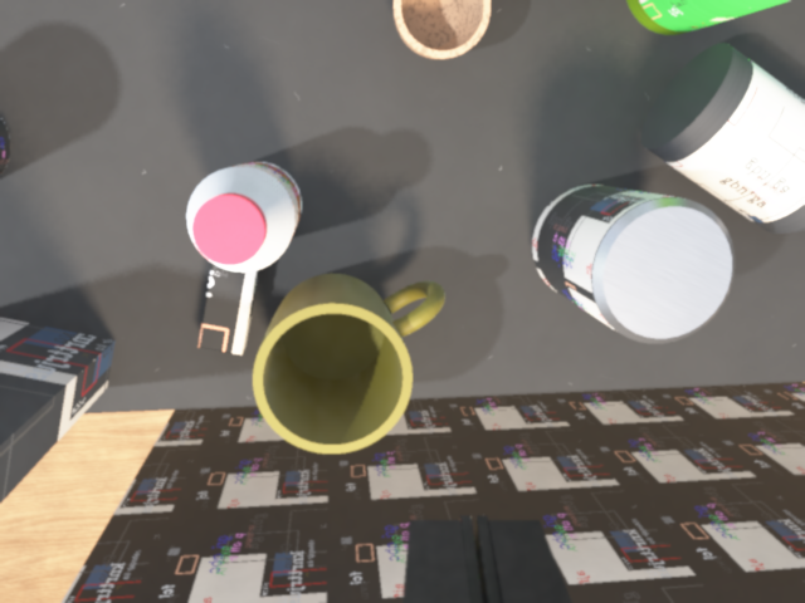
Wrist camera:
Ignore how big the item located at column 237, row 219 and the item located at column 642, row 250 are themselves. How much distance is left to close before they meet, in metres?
0.15 metres
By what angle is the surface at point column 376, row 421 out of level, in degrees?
88°
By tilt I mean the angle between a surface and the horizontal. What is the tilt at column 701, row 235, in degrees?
0°
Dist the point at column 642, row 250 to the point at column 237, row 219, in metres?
0.19 metres
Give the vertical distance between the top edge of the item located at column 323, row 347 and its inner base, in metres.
0.09 metres
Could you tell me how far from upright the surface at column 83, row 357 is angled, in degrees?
0°
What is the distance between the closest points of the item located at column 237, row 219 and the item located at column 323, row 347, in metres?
0.03 metres
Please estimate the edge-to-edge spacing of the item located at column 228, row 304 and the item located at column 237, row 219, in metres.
0.01 metres
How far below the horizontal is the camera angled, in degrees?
75°
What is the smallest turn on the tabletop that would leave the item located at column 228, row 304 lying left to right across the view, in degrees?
77°
